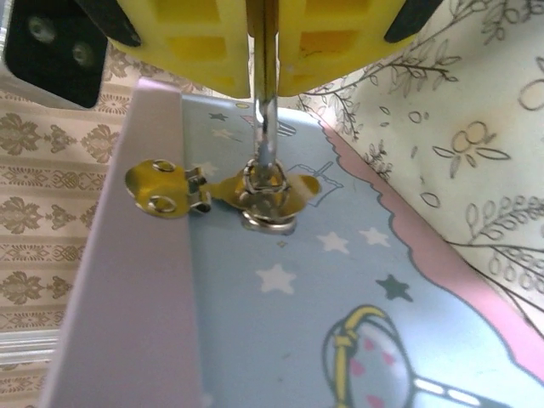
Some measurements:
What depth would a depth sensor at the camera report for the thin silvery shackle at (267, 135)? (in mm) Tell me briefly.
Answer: Close to 77 millimetres.
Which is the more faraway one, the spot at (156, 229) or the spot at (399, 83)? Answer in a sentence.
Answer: I'd go with the spot at (399, 83).
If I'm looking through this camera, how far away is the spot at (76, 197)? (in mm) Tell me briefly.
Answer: Roughly 597 millimetres from the viewpoint.
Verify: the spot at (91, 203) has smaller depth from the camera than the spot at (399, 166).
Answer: no
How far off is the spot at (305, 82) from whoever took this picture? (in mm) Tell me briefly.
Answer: Maybe 80 millimetres.
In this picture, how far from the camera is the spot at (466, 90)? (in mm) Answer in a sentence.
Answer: It's 76 millimetres away.
